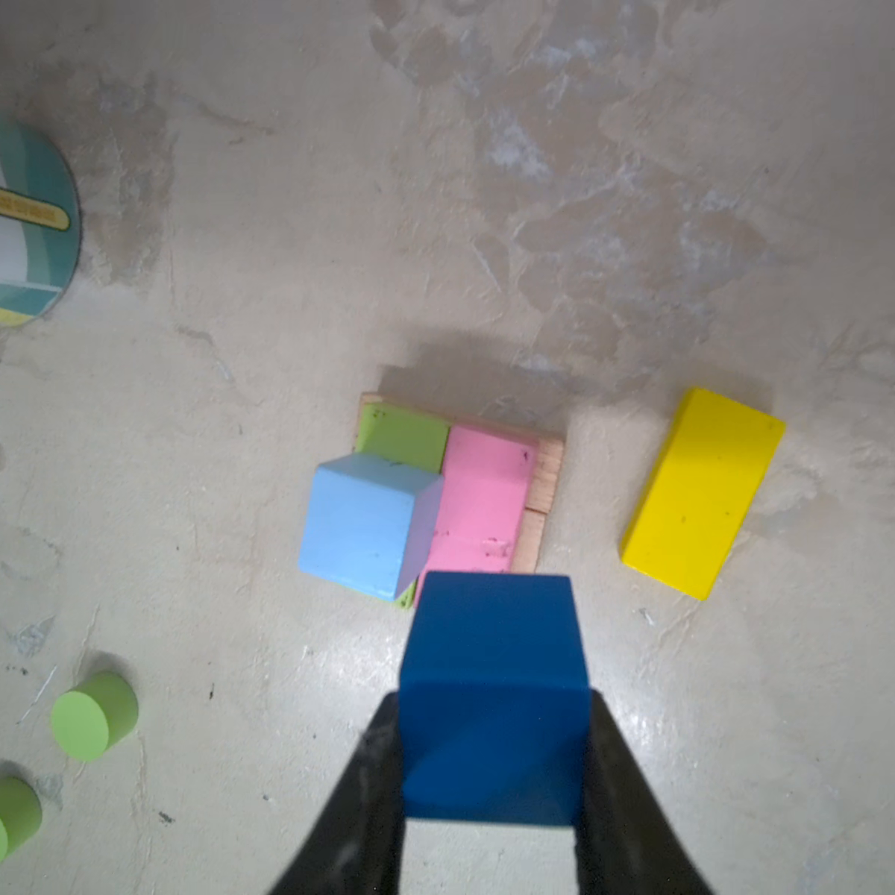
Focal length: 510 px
[request] Find the true width of the dark-blue cube at (494, 691).
[reply] About 3.0cm
[request] Of the light-blue cube at (374, 498) and the dark-blue cube at (494, 691), which is a longer way from the camera?
[reply] The light-blue cube
